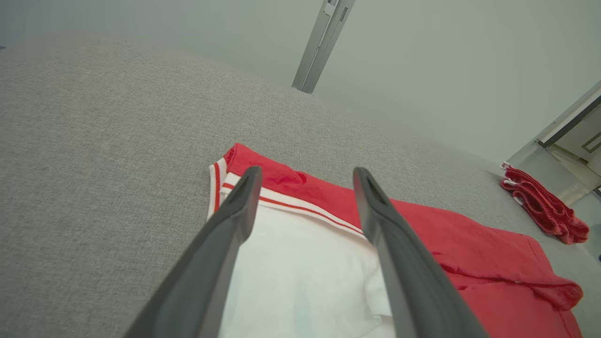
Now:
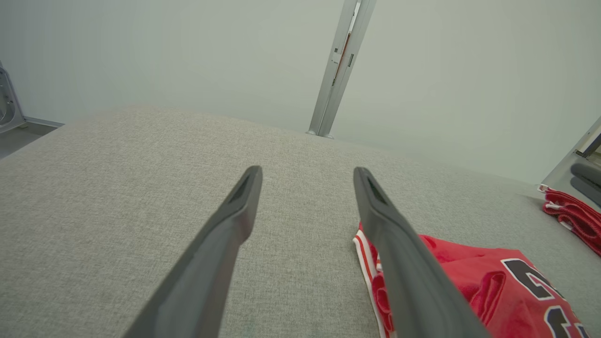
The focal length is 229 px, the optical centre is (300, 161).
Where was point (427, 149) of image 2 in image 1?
[405, 119]
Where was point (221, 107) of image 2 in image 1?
[199, 49]
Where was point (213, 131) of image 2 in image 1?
[189, 70]
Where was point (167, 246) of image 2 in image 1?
[133, 180]
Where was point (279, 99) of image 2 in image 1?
[263, 48]
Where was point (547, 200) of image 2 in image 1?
[506, 176]
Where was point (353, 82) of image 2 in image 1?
[344, 40]
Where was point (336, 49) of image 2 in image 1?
[329, 1]
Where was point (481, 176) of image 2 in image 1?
[452, 149]
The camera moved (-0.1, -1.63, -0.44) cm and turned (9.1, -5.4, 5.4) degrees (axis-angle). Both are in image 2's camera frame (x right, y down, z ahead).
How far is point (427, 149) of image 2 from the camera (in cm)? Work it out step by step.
Same point in image 1: (405, 119)
Lens distortion: small
Without the rotation = (405, 119) rotated by (-9.1, 5.4, -5.4) degrees = (427, 144)
Parallax in y = 144 − 149 = -5 px, too small to triangulate
Depth by eye ≈ 81.8 cm
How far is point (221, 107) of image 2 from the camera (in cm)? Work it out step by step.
Same point in image 1: (199, 49)
Lens distortion: small
Without the rotation = (199, 49) rotated by (-9.1, 5.4, -5.4) degrees = (221, 102)
Parallax in y = 102 − 107 = -5 px, too small to triangulate
Depth by eye ≈ 72.4 cm
